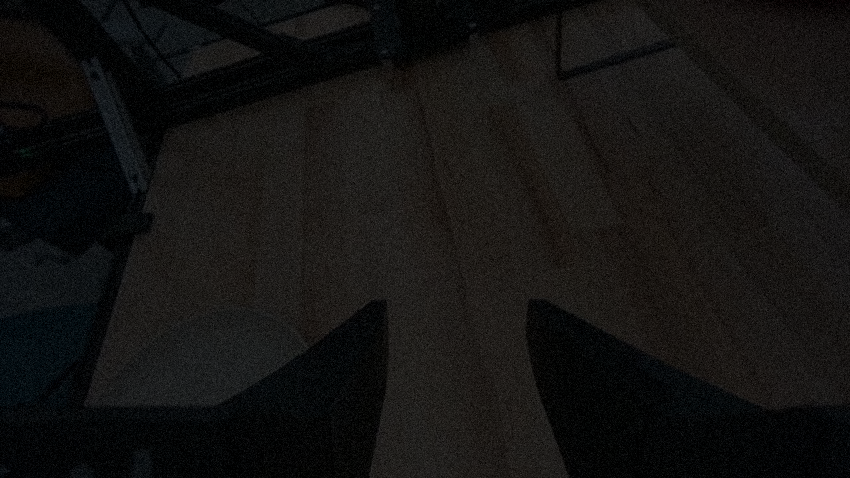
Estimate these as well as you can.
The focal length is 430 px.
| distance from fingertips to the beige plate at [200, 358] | 12.9 inches |
